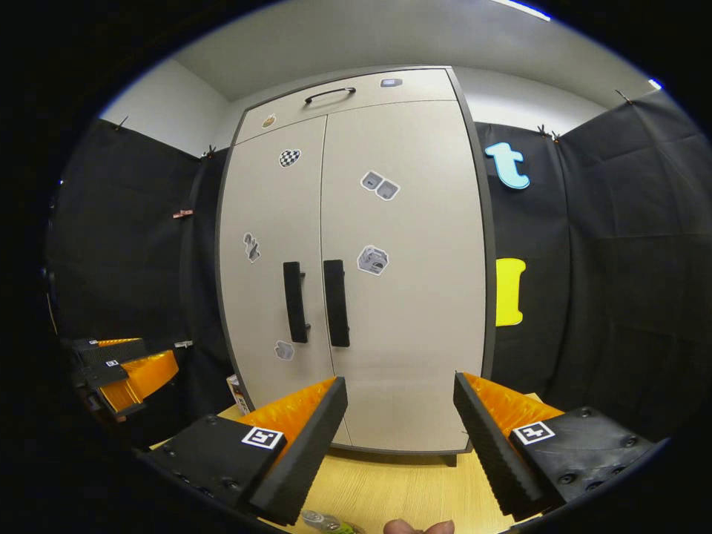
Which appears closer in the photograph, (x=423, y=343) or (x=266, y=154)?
(x=423, y=343)

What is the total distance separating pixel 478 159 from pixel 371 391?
47.0 centimetres

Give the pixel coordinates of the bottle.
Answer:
(321,521)

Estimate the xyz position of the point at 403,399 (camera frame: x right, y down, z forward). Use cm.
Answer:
(7.1, 25.6, 34.1)

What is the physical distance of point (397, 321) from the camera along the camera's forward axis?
1.118 feet

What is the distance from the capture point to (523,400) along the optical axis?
0.253ft

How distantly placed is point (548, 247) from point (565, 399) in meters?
0.87

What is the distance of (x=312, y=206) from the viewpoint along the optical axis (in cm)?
38.4

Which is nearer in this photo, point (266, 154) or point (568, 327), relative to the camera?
point (266, 154)

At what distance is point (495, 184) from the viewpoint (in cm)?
84.6

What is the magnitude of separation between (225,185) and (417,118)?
42.8cm

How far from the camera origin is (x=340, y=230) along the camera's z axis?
0.36 meters

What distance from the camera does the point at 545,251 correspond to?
78.7 cm

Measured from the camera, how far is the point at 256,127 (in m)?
0.45

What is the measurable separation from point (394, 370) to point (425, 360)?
0.172 feet

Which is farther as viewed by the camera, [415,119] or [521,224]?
[521,224]

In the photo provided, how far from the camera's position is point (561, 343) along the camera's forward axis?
0.75 m

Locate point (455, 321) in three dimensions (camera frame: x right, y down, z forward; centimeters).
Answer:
(14.3, 9.1, 31.8)
